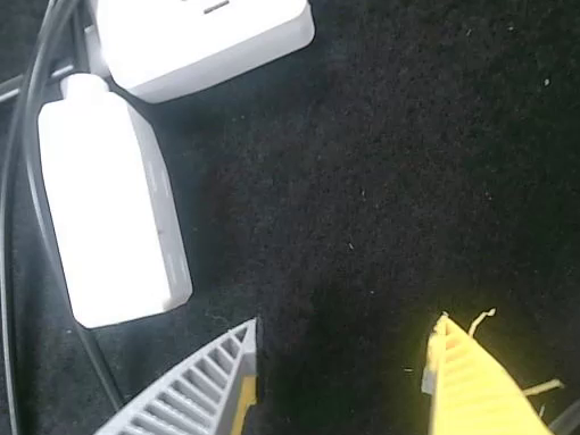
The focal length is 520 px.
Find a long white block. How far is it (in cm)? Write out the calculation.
Position in the image: (113, 214)
Opposite edges: (82, 74), (137, 318)
Apparent span = √((137 − 82)² + (318 − 74)²) = 250 px
Actual span ≈ 5.8 cm
Distance from the camera = focal length × actual span ÷ apparent span = 520 × 5.8 ÷ 250 = 12.1 cm
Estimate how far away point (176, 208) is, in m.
0.140
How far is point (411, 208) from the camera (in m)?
0.141
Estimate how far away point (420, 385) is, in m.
0.141
